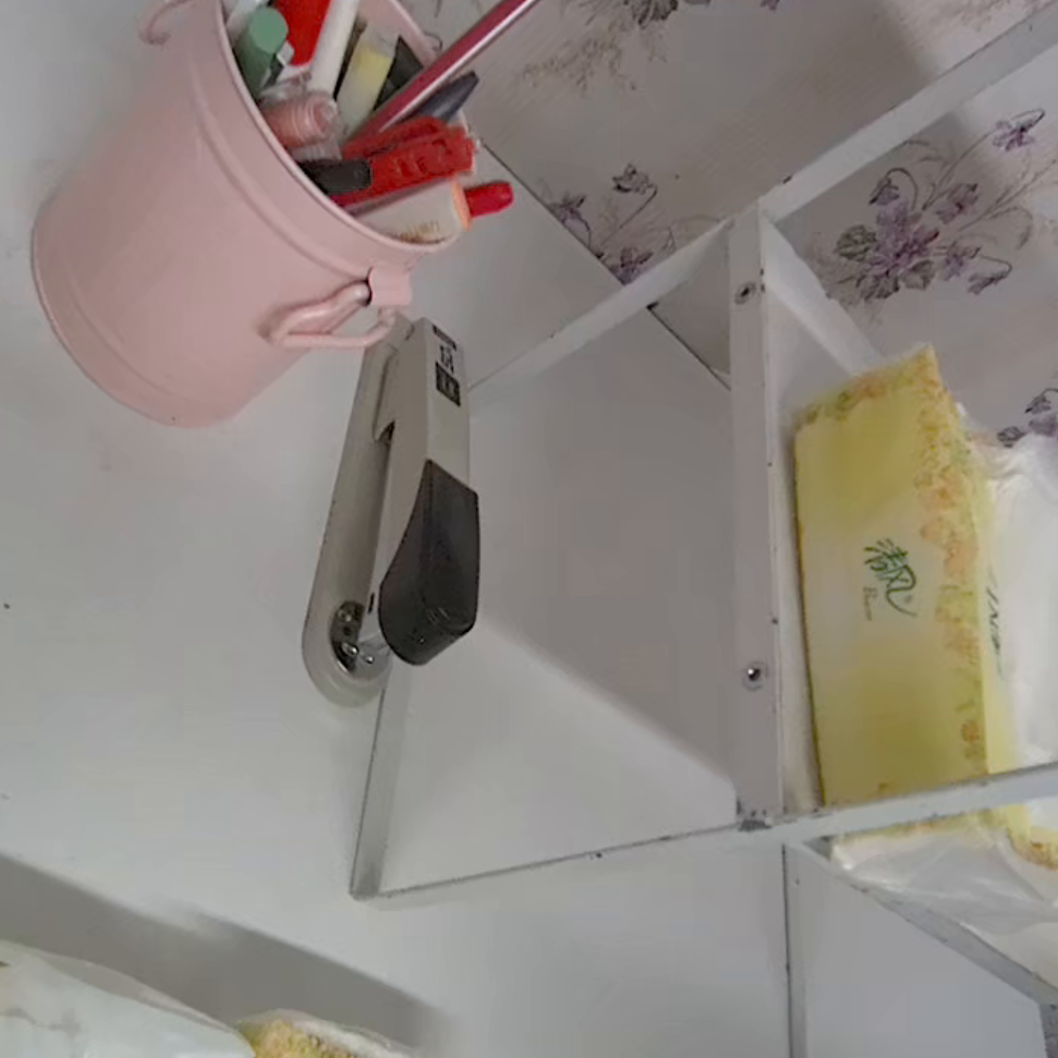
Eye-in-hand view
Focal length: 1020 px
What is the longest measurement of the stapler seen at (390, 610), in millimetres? 140
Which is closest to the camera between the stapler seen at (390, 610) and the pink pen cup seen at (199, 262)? pink pen cup
